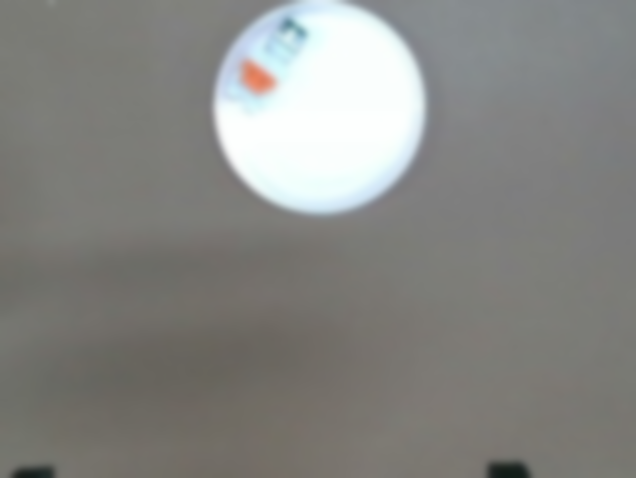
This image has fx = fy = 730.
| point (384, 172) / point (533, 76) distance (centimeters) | 16 |
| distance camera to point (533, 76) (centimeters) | 64 |
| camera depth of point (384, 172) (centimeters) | 65 |
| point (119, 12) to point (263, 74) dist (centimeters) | 15 |
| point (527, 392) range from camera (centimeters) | 69 |
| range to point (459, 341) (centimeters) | 68 |
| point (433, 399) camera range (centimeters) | 69 |
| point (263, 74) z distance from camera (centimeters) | 62 |
